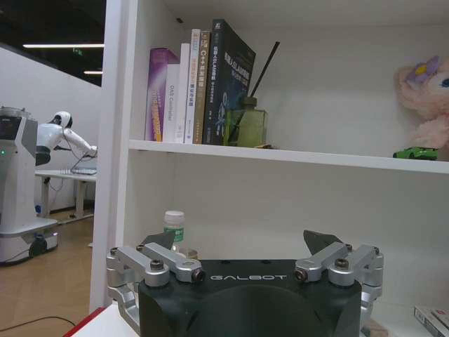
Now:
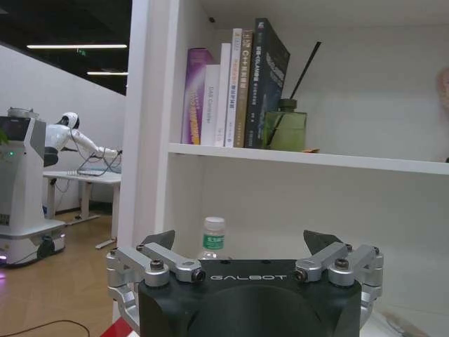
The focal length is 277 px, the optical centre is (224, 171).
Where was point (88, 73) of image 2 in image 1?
[84, 72]
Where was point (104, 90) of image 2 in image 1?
[99, 89]
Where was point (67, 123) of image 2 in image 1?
[60, 123]
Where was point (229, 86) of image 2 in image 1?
[188, 84]
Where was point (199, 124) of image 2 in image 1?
[161, 122]
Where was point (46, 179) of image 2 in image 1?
[40, 178]
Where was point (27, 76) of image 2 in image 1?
[21, 76]
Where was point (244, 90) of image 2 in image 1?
[202, 89]
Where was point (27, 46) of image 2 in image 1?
[24, 46]
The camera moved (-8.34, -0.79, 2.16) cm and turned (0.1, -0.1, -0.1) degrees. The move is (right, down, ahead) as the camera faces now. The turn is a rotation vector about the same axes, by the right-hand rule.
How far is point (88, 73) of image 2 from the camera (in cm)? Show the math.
In image 1: (84, 72)
Lens distortion: small
Corrected for the turn = (84, 72) rotated by (-0.1, 0.1, 0.1) degrees = (85, 72)
Parallax in x = 85 - 88 = -3 px, too small to triangulate
Depth by eye: about 623.4 cm
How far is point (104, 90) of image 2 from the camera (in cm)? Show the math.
In image 1: (99, 89)
Lens distortion: small
Corrected for the turn = (99, 89) rotated by (-0.1, 0.1, 0.1) degrees = (100, 89)
Parallax in x = 100 - 104 = -4 px, too small to triangulate
Depth by eye: about 466.8 cm
